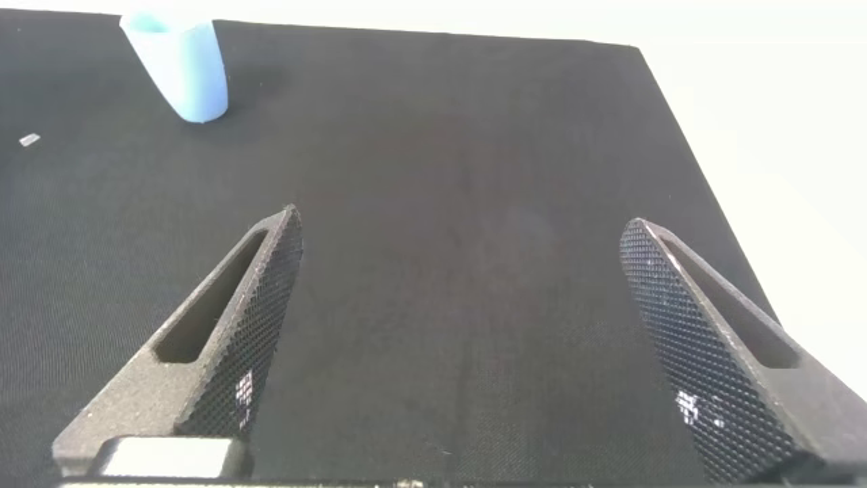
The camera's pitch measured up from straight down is 41°.
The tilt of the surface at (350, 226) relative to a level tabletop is 0°.
